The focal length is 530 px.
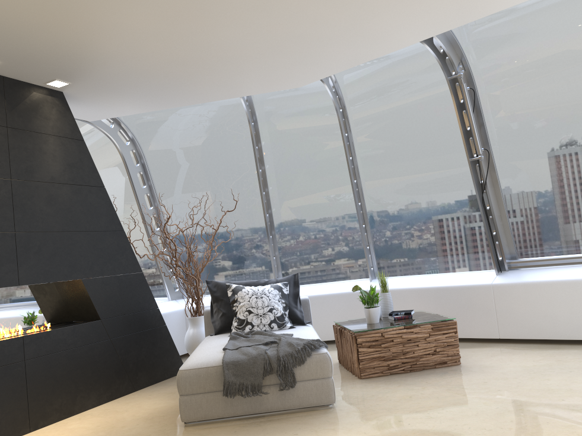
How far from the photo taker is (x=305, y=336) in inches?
179

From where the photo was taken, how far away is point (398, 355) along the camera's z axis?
15.4 ft

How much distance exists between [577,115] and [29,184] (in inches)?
199

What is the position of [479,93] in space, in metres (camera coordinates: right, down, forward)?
(1.99, -1.31, 5.56)

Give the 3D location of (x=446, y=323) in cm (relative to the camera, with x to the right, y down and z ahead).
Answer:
(141, 96, 479)

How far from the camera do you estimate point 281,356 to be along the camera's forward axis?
3855 mm

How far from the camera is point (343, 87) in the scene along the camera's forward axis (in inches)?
247

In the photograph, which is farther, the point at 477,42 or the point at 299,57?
the point at 477,42

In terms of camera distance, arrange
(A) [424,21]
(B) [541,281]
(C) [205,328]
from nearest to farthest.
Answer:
(A) [424,21] → (B) [541,281] → (C) [205,328]

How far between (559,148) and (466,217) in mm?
1234

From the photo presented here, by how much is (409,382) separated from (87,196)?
3348mm

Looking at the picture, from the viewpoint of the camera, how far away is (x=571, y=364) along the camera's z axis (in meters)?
4.40

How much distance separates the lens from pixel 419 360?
4713mm

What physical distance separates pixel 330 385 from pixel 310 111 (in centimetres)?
372

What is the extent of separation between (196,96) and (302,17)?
6.19 ft

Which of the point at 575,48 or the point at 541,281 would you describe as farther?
the point at 541,281

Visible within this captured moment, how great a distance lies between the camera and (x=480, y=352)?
17.0 feet

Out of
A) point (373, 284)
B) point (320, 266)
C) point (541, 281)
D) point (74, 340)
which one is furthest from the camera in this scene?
point (320, 266)

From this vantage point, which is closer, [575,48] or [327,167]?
[575,48]

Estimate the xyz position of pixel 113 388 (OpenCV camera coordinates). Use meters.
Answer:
(-1.67, 1.60, 4.92)

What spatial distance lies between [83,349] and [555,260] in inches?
185

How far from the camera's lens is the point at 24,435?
4069mm

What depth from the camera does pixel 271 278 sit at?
7210 mm
